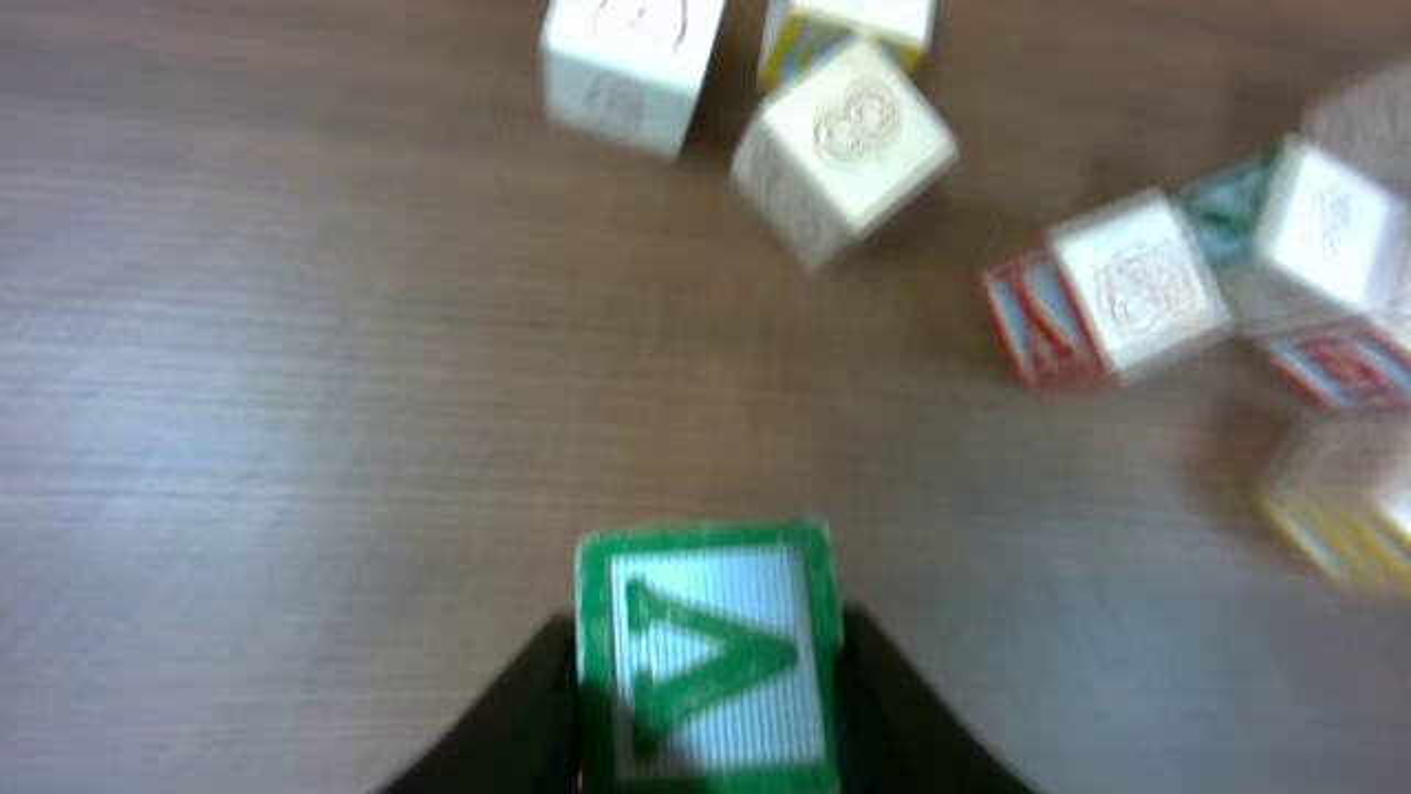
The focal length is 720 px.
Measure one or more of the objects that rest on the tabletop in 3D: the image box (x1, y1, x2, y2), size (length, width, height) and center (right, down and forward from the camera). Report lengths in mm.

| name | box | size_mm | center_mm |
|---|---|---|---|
| white wooden block | [732, 40, 959, 269] | [31, 31, 30] | [26, -48, 149] |
| red and white block | [985, 190, 1230, 388] | [63, 36, 35] | [98, -23, 158] |

